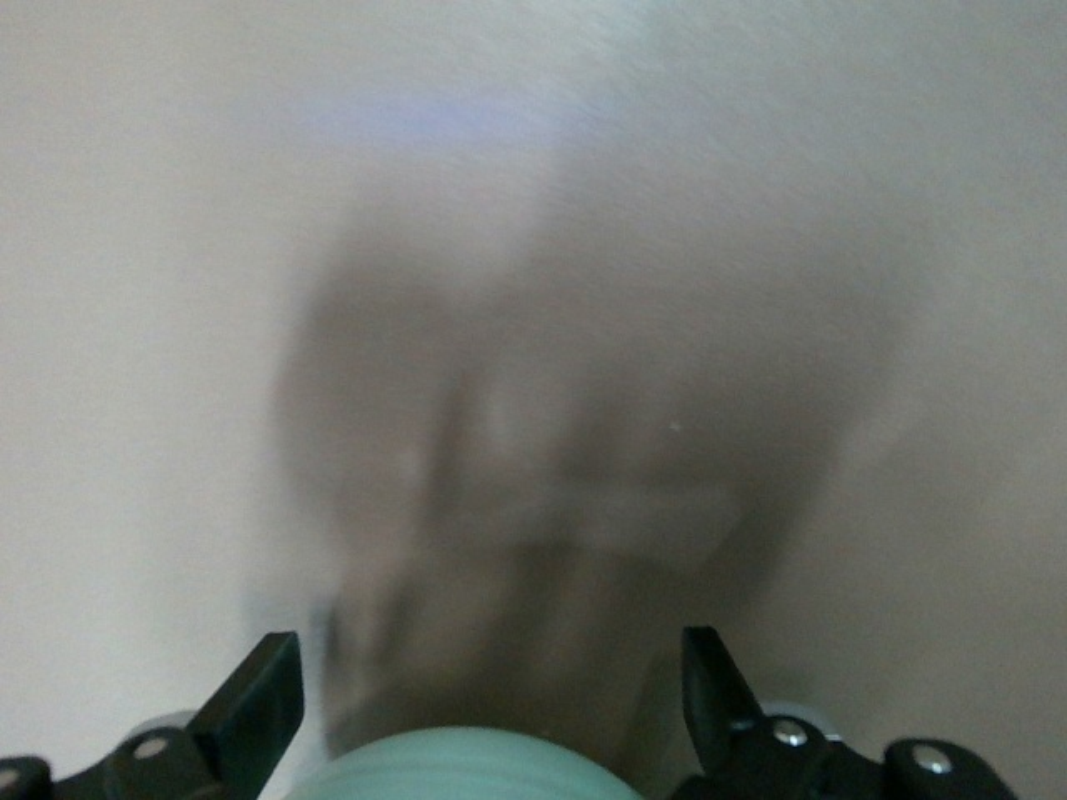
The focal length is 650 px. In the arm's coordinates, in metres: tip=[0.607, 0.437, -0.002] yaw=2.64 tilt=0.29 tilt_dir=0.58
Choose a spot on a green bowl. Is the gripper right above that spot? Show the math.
Green bowl: at (439, 762)
Going straight down, the gripper lands at: (495, 637)
Offset right in the picture ≈ -0.009 m
Offset up in the picture ≈ -0.016 m
Picture right, in the arm's axes = (cos(yaw), sin(yaw)) = (cos(2.64), sin(2.64)) = (-0.877, 0.481)
Picture up, in the arm's axes = (-sin(yaw), cos(yaw)) = (-0.481, -0.877)
Move = offset right * picture right + offset up * picture up = -0.009 * (-0.877, 0.481) + (-0.016) * (-0.481, -0.877) = (0.016, 0.010) m
Goal = tip + move = (0.607, 0.437) + (0.016, 0.010) = (0.623, 0.447) m
Distance to move = sqrt(0.016^2 + 0.010^2) = 0.019 m
Lined up (within 0.02 m)? 0.019 < 0.02, so yes
